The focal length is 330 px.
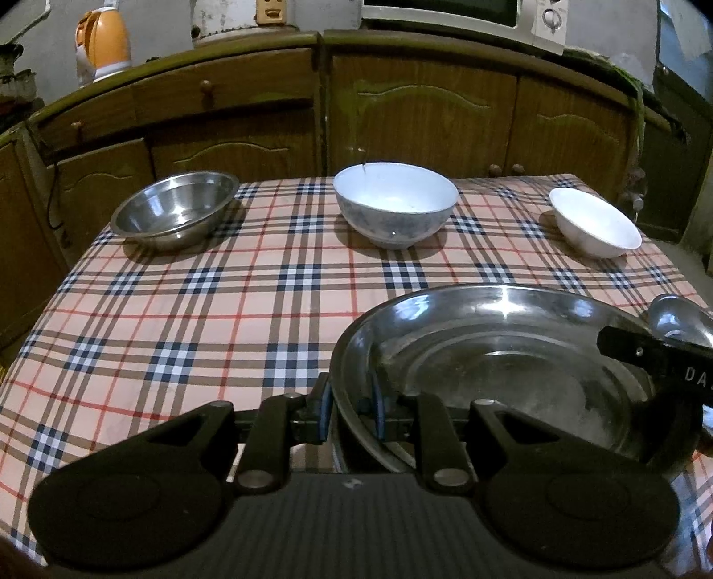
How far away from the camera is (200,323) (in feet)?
0.89

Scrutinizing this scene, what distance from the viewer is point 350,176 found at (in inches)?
14.04

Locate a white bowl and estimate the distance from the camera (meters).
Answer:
(595, 223), 0.397 meters

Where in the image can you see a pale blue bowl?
(395,207)

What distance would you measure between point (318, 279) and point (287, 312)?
0.05 m

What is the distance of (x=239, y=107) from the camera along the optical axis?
20.63 inches

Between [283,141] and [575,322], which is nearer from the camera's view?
[575,322]

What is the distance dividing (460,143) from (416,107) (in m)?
0.12

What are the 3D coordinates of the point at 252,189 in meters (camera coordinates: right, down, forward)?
(-0.156, -0.174, 0.469)

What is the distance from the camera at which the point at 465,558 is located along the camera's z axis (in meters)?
0.04

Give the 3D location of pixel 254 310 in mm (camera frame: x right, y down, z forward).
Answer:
(-89, 6, 285)

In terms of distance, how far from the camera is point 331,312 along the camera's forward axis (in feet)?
0.93

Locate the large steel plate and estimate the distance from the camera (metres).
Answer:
[499, 356], 0.207 metres

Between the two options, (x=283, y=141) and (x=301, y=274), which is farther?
(x=283, y=141)

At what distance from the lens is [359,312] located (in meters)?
0.28

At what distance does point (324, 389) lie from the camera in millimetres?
126

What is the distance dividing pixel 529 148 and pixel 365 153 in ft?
1.19

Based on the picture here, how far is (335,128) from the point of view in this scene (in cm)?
58.3

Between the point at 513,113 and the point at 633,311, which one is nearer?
the point at 633,311

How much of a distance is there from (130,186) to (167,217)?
389 mm

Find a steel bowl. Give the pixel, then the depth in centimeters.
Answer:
(176, 209), 38.8 centimeters
